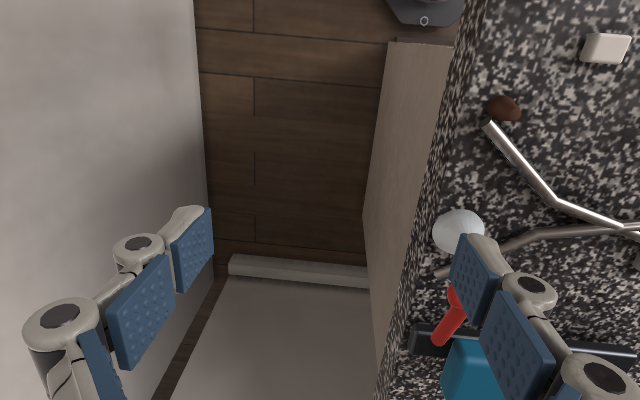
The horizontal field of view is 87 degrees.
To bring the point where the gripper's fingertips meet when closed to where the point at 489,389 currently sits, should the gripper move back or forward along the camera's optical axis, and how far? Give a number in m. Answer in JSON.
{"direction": "forward", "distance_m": 0.220}

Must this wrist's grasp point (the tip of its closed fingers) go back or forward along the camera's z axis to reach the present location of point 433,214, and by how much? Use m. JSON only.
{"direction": "forward", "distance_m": 0.230}

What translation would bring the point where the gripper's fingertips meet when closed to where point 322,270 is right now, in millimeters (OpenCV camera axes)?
(6, 289, 1336)

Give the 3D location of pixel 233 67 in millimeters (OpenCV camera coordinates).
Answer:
(-304, -466, 1187)

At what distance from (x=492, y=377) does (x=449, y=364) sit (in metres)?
0.042

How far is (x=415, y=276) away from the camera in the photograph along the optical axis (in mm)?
414

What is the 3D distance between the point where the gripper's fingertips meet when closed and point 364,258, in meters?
1.399

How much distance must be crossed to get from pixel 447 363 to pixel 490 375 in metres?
0.044

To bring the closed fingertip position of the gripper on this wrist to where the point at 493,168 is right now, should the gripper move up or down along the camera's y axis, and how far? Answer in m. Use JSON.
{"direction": "up", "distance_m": 0.050}

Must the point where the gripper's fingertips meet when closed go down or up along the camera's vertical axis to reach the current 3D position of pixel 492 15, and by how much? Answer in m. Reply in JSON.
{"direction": "up", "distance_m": 0.173}

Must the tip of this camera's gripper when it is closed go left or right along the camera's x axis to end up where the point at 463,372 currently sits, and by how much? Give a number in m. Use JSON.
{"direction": "right", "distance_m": 0.144}

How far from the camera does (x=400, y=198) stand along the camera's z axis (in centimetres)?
68.5

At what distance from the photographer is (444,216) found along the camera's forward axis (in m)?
0.360

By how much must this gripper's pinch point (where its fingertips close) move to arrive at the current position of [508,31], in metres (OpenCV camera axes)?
(0.155, -0.162, 0.147)

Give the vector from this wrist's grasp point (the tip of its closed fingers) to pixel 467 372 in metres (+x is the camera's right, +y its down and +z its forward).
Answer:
(0.148, 0.160, 0.211)

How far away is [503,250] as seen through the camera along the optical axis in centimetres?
36.3

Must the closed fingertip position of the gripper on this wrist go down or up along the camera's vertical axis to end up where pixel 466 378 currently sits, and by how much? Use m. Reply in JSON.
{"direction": "down", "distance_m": 0.168}

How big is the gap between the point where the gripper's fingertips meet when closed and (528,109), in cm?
27.6

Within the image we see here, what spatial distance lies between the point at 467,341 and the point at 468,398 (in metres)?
0.063

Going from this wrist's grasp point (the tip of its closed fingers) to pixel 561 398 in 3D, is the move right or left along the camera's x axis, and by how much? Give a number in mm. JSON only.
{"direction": "right", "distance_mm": 47}
